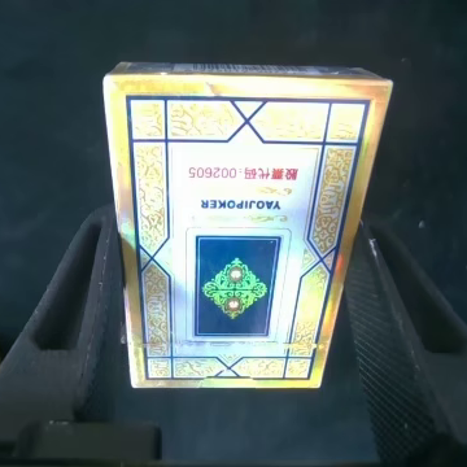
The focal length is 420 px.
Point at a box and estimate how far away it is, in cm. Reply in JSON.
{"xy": [243, 140], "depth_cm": 10.3}
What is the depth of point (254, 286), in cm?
12.6
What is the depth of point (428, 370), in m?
0.083
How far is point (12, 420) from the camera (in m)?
0.073
